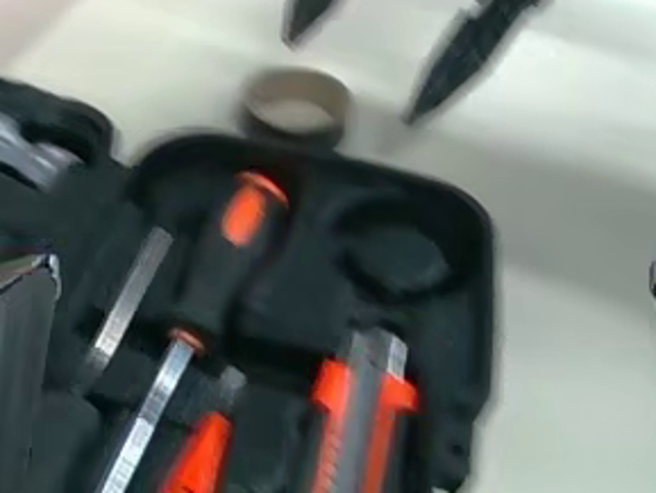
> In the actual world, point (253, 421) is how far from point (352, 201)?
10.6 cm
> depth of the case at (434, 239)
33.9 cm
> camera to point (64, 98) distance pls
36.8 cm
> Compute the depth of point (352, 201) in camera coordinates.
34.2 cm
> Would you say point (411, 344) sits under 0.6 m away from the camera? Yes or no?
Yes
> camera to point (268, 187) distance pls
34.7 cm
